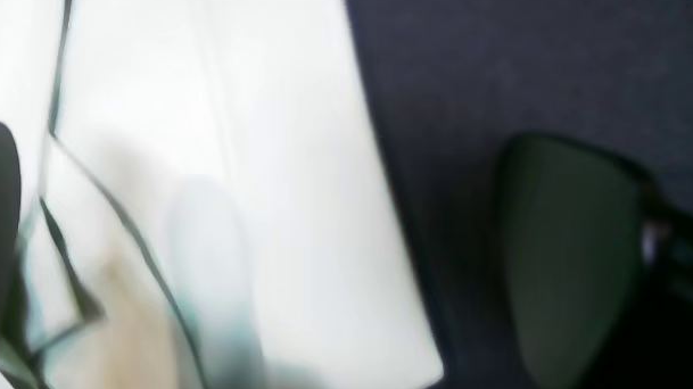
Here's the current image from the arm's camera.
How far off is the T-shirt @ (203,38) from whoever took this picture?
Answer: 6.4 inches
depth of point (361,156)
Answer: 6.2 inches
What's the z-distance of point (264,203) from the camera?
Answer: 6.6 inches
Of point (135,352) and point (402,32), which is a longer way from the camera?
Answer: Point (135,352)
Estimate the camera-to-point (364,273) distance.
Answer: 6.4 inches
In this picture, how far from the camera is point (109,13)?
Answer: 6.6 inches
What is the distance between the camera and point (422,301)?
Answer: 6.3 inches
